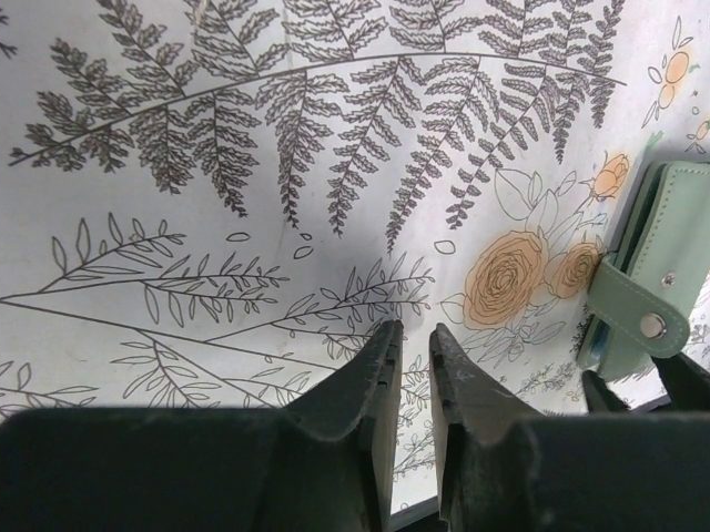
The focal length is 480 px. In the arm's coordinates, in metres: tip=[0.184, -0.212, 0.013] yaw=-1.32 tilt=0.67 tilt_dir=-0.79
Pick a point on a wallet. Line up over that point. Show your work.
Wallet: at (693, 218)
Spot straight below the gripper: (405, 322)
Gap right in the image ≈ 0.135 m
Gap up in the image ≈ 0.008 m
Image right, in the arm's axes = (cos(yaw), sin(yaw)) = (cos(-1.32), sin(-1.32)) = (0.248, -0.969)
Image up, in the arm's axes = (-sin(yaw), cos(yaw)) = (0.969, 0.248)
Move = gap right * image right + gap up * image up = 0.135 * (0.248, -0.969) + 0.008 * (0.969, 0.248) = (0.041, -0.129) m
Goal = tip + move = (0.184, -0.212) + (0.041, -0.129) = (0.225, -0.341) m
Length of the move = sqrt(0.041^2 + (-0.129)^2) = 0.135 m
Lined up before moving (within 0.02 m)? 0.135 >= 0.02, so no
